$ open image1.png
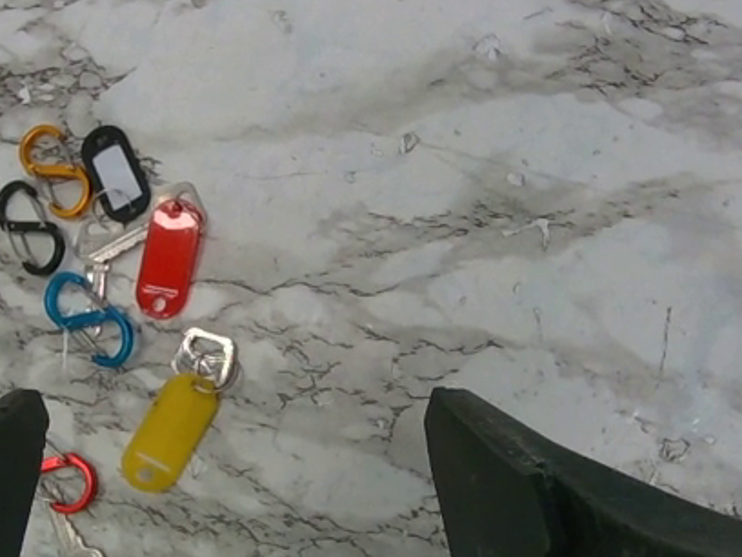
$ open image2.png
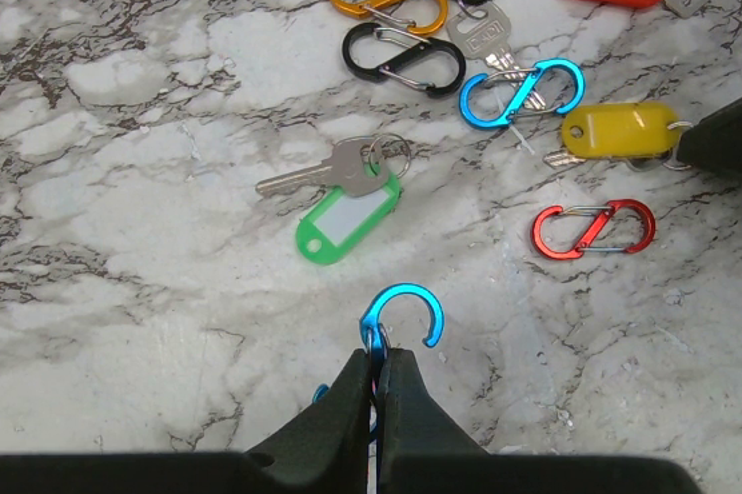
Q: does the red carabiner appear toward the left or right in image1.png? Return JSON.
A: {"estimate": "left"}
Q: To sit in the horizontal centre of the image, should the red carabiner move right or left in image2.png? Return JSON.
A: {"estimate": "left"}
